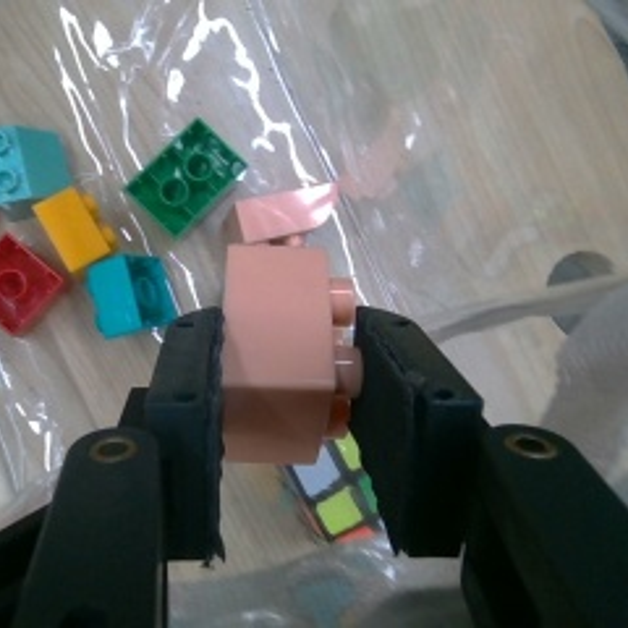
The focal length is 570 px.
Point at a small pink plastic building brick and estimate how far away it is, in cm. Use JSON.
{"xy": [291, 375], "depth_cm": 9.5}
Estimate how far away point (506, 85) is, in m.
0.308
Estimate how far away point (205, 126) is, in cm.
25.2
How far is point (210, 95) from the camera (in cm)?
27.8
